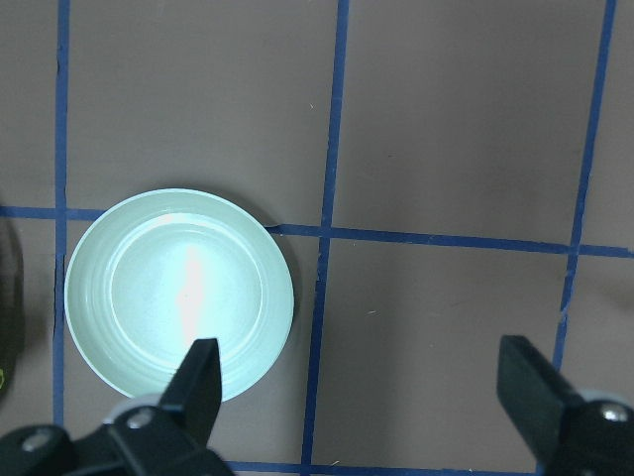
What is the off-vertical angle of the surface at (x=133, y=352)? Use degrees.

74

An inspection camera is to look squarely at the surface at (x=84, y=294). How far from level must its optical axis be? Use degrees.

59

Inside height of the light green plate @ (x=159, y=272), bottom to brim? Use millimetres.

19

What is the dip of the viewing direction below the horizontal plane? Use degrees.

82

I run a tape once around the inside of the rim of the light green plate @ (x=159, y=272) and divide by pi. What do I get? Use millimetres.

188

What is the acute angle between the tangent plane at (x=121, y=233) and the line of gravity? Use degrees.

64

